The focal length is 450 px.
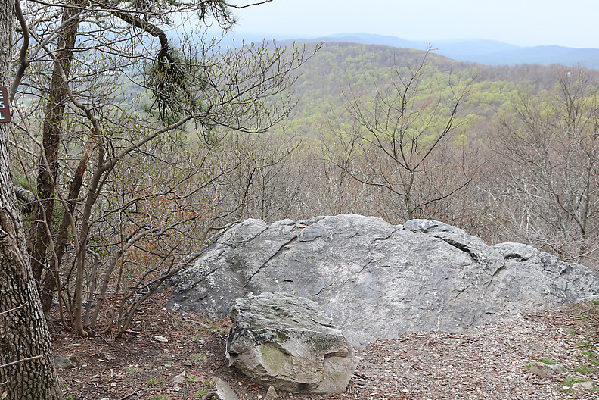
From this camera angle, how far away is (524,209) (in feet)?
41.8

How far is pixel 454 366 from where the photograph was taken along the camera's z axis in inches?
201

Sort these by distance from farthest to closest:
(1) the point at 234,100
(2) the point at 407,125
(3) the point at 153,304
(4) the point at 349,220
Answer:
(2) the point at 407,125 → (4) the point at 349,220 → (3) the point at 153,304 → (1) the point at 234,100

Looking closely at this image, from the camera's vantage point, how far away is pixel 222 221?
979 cm

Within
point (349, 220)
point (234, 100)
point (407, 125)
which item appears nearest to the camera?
point (234, 100)

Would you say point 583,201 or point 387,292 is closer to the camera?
point 387,292

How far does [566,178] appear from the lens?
505 inches

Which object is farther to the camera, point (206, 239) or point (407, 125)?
point (407, 125)

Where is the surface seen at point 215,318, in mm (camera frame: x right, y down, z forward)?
(-1078, 1525, 5793)

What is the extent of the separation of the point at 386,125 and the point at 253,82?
240 inches

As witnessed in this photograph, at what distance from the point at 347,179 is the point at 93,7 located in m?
10.0

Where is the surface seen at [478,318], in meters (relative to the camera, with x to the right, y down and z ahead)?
(2.37, 1.57, 6.08)

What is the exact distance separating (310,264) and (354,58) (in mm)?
16811

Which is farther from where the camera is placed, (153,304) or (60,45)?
(153,304)

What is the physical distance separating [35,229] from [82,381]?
154 cm

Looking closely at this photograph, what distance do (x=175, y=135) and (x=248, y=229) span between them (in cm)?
216

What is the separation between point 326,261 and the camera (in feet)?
21.3

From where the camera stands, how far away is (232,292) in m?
6.11

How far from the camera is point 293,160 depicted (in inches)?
589

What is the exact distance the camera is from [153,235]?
14.5ft

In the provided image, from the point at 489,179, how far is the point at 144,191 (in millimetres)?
15676

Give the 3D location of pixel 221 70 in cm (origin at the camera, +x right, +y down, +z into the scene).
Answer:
(-79, -130, 457)

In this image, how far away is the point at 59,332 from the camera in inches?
180
